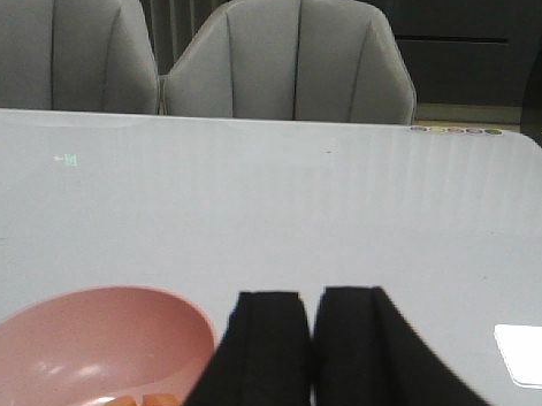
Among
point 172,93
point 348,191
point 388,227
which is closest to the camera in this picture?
point 388,227

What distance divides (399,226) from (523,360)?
0.204m

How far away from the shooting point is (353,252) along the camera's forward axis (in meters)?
0.526

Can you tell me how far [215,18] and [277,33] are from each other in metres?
0.127

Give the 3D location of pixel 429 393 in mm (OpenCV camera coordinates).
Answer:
(22, 26, 78)

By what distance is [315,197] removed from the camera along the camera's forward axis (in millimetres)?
636

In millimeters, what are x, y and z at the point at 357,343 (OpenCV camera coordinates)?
(15, 24, 98)

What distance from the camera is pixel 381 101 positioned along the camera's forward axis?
104.8 cm

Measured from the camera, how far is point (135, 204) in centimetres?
61.4

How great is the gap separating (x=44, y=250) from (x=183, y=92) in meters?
0.605

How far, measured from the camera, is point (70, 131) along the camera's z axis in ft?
2.695

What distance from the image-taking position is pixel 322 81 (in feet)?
3.703

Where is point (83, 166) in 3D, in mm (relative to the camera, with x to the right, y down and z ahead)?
(-229, -46, 708)

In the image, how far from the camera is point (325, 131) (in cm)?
83.9

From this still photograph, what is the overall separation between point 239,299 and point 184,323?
0.262 m

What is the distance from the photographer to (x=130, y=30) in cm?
111.1

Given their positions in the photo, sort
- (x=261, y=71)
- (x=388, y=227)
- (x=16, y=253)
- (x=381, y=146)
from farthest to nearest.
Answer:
(x=261, y=71) → (x=381, y=146) → (x=388, y=227) → (x=16, y=253)

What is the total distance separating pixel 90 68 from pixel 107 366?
90.1 centimetres

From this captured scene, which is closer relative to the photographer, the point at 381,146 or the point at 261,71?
the point at 381,146

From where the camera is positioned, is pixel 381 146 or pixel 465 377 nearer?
pixel 465 377

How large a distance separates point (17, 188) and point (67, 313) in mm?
335

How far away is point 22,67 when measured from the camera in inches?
45.96

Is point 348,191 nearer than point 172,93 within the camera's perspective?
Yes
